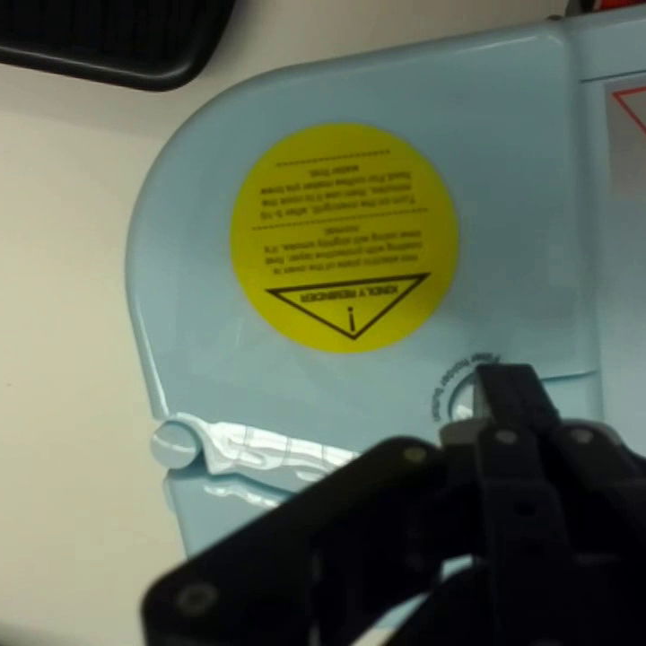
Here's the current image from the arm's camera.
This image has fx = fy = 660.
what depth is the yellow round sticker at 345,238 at 184 millimetres
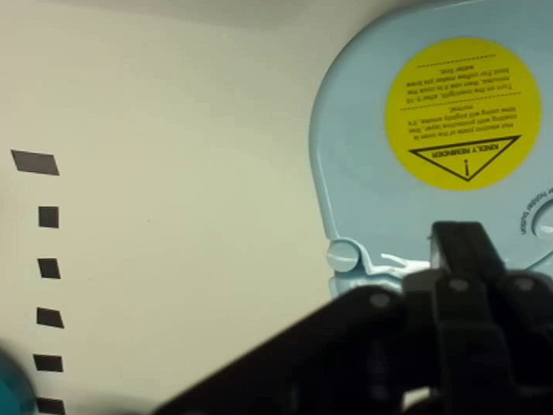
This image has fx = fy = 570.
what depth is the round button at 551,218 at 248 millimetres
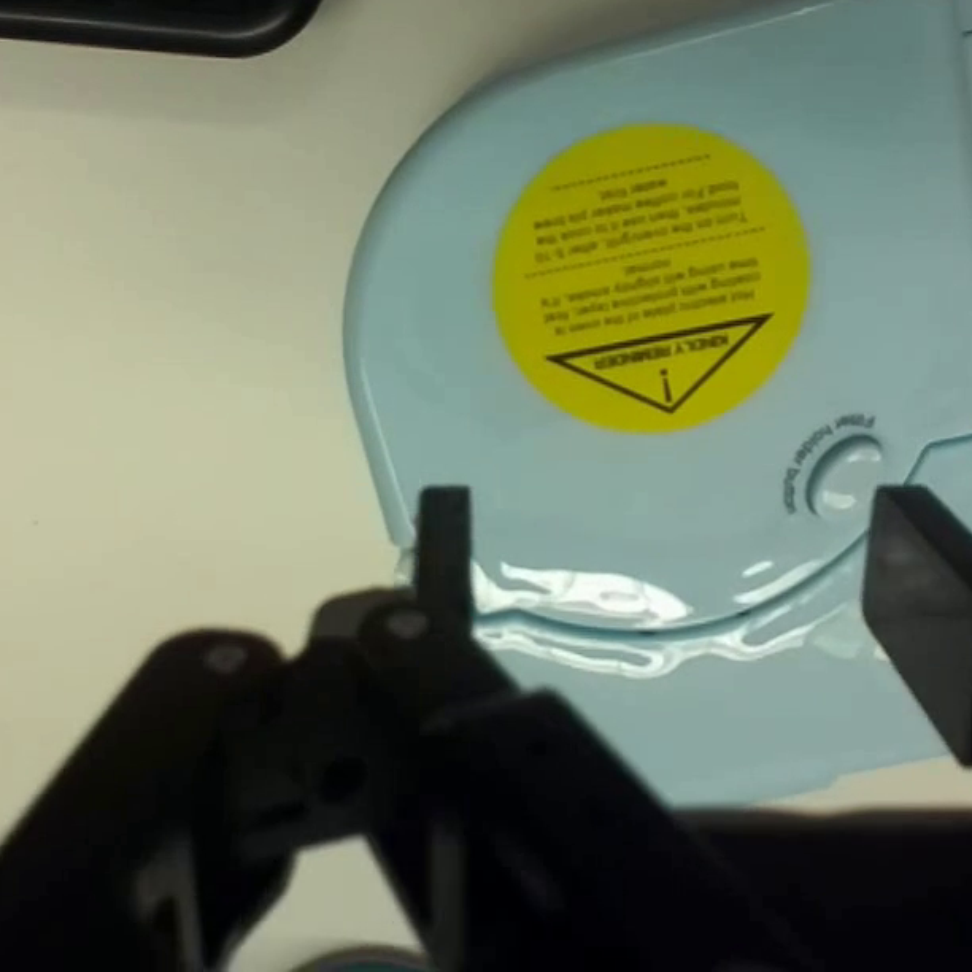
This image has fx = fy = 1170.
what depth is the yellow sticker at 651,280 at 239 millimetres
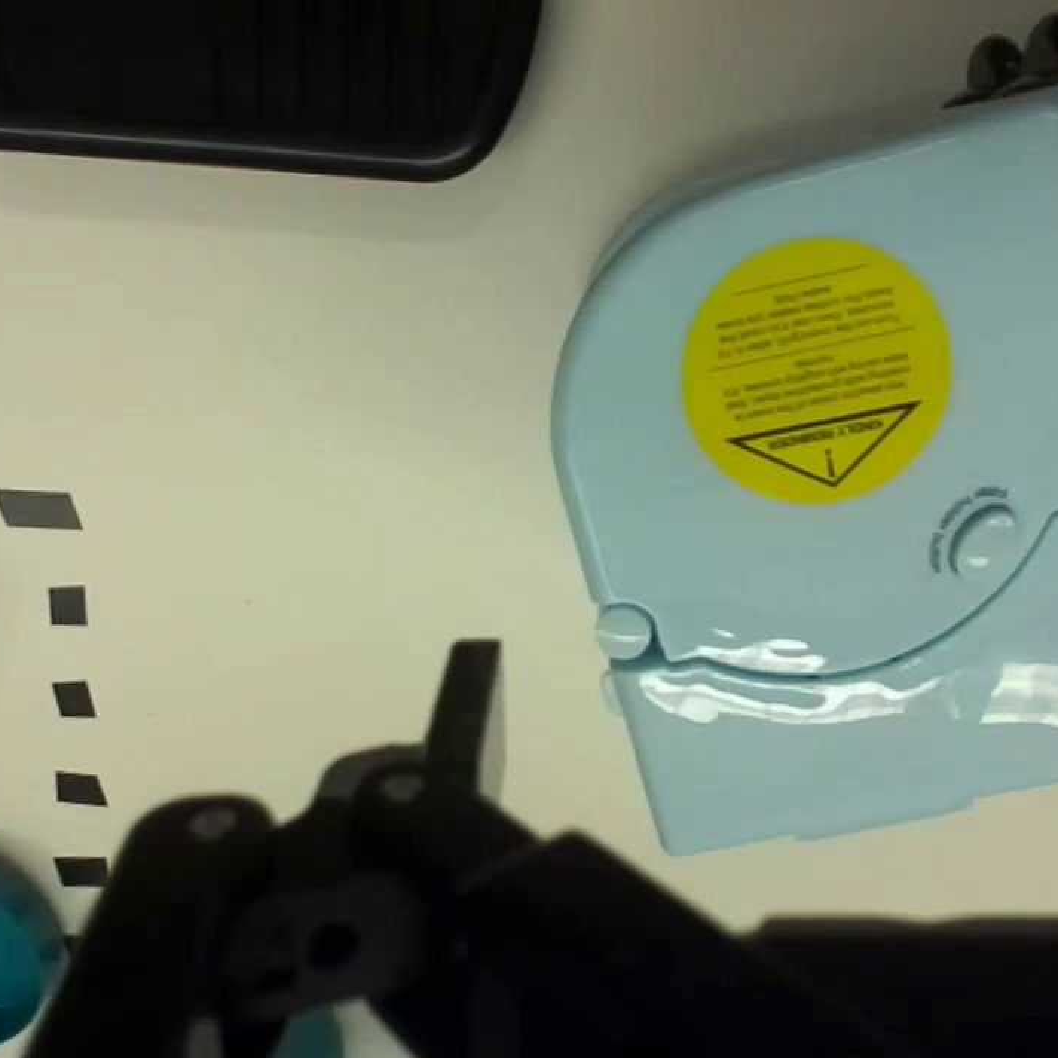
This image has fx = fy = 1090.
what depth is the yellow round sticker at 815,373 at 263 millimetres
